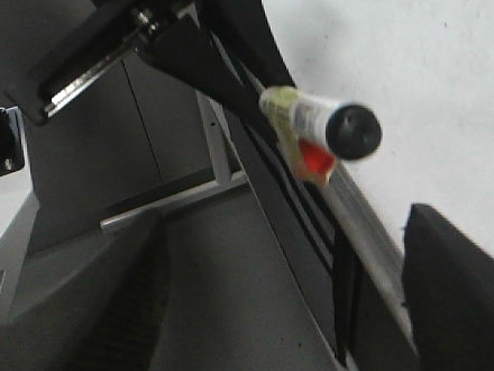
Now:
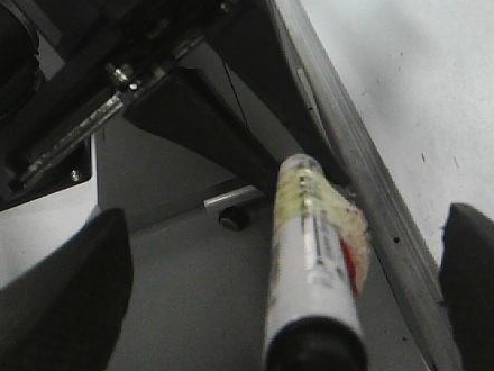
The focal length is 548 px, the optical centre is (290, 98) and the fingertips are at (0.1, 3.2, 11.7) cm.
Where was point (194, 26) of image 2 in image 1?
out of view
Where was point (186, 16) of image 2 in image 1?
out of view
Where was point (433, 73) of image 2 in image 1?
[353, 49]
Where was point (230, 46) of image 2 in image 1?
[224, 1]
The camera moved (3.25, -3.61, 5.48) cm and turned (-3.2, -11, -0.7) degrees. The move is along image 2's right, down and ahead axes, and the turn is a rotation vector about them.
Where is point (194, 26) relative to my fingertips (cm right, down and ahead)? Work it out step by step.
Match in image 1: out of view, so can't triangulate
Depth by eye ≈ 18.2 cm
Right of the camera = (x − centre x) × depth ÷ focal length = (194 − 290) × 18.2 ÷ 548 = -3.2 cm
Down from the camera = (y − centre y) × depth ÷ focal length = (26 − 98) × 18.2 ÷ 548 = -2.4 cm
From the fingertips = (right, down, depth) − fingertips = (-3.2, -2.4, 18.2) − (0.1, 3.2, 11.7) = (-3.3, -5.6, 6.5) cm
Between the fingers? no
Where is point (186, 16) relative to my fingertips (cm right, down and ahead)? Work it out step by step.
Match in image 1: out of view, so can't triangulate
Depth by eye ≈ 18.3 cm
Right of the camera = (x − centre x) × depth ÷ focal length = (186 − 290) × 18.3 ÷ 548 = -3.5 cm
Down from the camera = (y − centre y) × depth ÷ focal length = (16 − 98) × 18.3 ÷ 548 = -2.7 cm
From the fingertips = (right, down, depth) − fingertips = (-3.5, -2.7, 18.3) − (0.1, 3.2, 11.7) = (-3.6, -5.9, 6.6) cm
Between the fingers? no
